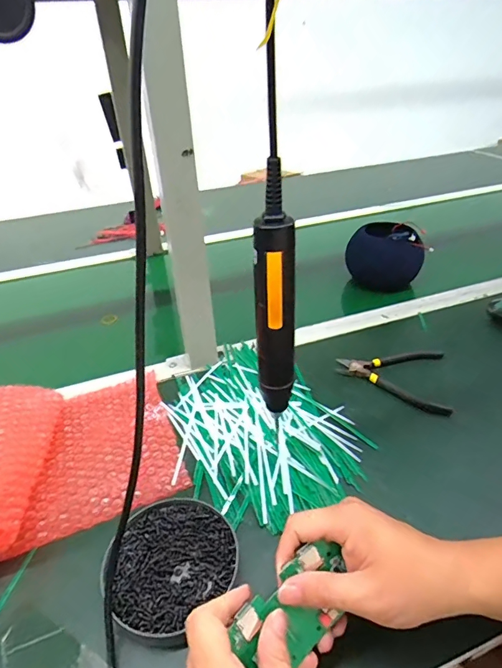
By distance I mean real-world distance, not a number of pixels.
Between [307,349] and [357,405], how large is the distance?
13.4cm

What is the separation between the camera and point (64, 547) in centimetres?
40.2

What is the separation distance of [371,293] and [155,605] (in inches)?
24.87

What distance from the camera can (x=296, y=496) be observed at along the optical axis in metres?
0.42

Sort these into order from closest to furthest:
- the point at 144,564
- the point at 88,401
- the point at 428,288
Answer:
the point at 144,564
the point at 88,401
the point at 428,288

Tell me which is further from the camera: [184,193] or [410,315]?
[410,315]

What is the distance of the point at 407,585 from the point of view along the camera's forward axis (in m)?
0.29

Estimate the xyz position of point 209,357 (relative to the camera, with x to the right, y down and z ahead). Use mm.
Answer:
(-59, 34, 605)

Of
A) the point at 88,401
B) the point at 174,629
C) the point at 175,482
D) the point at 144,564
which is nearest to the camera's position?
the point at 174,629

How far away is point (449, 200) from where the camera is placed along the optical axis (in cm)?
132.7

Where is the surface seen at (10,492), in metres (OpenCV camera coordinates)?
(-0.219, 0.144, 0.386)

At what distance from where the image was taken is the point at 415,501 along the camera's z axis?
0.46 meters

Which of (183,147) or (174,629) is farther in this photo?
(183,147)

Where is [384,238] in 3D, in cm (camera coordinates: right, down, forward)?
(24.2, -17.3, 76.7)

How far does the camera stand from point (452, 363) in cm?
59.7

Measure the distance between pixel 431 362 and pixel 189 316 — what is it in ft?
1.12

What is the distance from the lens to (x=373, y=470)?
46.5 centimetres

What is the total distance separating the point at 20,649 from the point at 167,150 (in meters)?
0.47

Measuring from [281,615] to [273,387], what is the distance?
173 millimetres

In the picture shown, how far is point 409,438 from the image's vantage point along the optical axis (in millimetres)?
505

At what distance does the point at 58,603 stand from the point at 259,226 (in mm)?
357

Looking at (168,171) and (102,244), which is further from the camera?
(102,244)

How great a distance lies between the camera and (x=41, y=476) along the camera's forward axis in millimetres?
460
